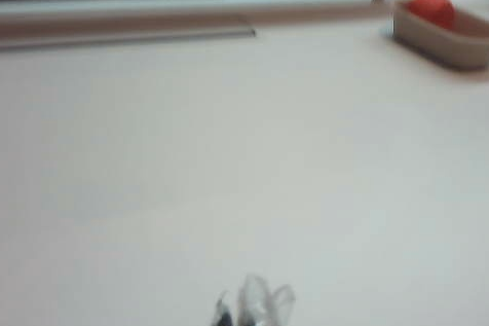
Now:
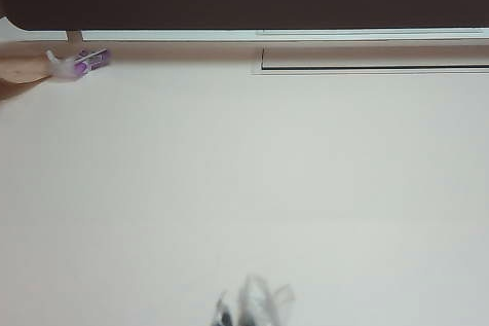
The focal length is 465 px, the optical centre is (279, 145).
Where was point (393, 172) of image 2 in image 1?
[117, 160]
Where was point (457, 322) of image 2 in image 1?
[161, 308]
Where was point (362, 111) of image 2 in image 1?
[90, 94]
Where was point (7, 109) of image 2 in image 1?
out of view
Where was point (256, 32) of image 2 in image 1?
out of view
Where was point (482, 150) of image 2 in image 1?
[208, 124]
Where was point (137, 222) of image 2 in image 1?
out of view
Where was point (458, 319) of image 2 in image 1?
[162, 305]
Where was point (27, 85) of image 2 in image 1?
out of view
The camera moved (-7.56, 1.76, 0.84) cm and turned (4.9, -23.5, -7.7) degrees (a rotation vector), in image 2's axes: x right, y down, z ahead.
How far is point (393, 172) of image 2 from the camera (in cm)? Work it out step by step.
Same point in image 1: (117, 160)
Lens distortion: small
Without the rotation = (117, 160) rotated by (-4.9, 23.5, 7.7) degrees = (310, 190)
Parallax in x = 310 - 393 = -83 px
Pixels from centre = 310 - 279 = 31 px
Depth = (focal length * move right - pixels from centre * move ahead) / parallax = (465 * (-7.56) - 31 * 0.84) / (-83) = (-3515.4 - 26.04) / (-83) = -3541.44 / (-83) = 42.7 cm
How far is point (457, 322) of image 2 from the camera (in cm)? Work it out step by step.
Same point in image 1: (161, 308)
Lens distortion: small
Without the rotation = (161, 308) rotated by (-4.9, 23.5, 7.7) degrees = (330, 344)
Parallax in x = 330 - 457 = -127 px
Pixels from centre = 330 - 279 = 51 px
Depth = (focal length * move right - pixels from centre * move ahead) / parallax = (465 * (-7.56) - 51 * 0.84) / (-127) = (-3515.4 - 42.84) / (-127) = -3558.24 / (-127) = 28.0 cm
